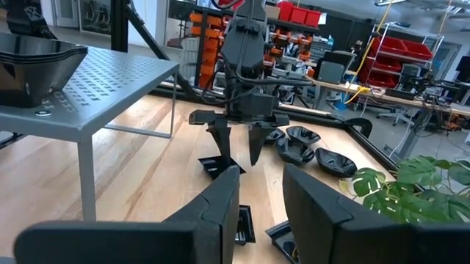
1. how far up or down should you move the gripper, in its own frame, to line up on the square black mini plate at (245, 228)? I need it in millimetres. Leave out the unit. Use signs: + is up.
-157
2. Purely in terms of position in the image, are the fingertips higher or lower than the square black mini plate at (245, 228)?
higher
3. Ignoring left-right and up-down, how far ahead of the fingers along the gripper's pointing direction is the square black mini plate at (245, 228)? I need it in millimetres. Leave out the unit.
137
